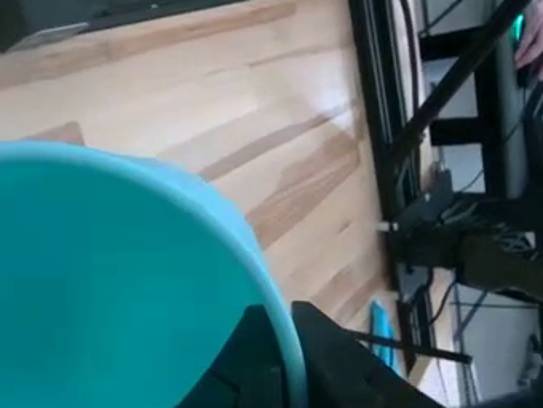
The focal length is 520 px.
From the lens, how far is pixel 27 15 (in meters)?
0.28

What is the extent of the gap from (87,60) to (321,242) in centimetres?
34.3

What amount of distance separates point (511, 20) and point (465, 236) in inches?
10.02

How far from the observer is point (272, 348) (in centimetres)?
8.4

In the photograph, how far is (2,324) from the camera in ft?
0.39

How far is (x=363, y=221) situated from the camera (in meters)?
0.69

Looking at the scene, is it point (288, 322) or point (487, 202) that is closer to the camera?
point (288, 322)

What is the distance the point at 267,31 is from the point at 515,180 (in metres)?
0.65

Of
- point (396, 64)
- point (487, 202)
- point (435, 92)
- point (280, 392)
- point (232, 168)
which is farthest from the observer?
point (487, 202)

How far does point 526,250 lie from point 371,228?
0.18 metres

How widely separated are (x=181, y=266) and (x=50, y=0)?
0.23 meters

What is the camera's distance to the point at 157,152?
0.42m

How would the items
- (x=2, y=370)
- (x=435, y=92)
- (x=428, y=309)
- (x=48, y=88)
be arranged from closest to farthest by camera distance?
(x=2, y=370)
(x=48, y=88)
(x=435, y=92)
(x=428, y=309)

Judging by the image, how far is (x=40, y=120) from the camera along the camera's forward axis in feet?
1.11

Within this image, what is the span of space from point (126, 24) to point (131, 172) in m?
0.35

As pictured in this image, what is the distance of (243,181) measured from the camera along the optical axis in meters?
0.50

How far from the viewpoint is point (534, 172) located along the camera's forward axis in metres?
1.01

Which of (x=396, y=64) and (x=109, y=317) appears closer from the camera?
(x=109, y=317)

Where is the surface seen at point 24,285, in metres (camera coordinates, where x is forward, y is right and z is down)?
(0.120, -0.060, 0.020)

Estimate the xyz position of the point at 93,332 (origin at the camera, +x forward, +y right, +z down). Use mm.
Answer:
(131, -47, 34)

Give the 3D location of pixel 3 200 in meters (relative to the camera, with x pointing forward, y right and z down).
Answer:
(0.105, -0.057, -0.001)

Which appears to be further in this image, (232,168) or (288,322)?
(232,168)

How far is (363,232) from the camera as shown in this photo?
2.255ft
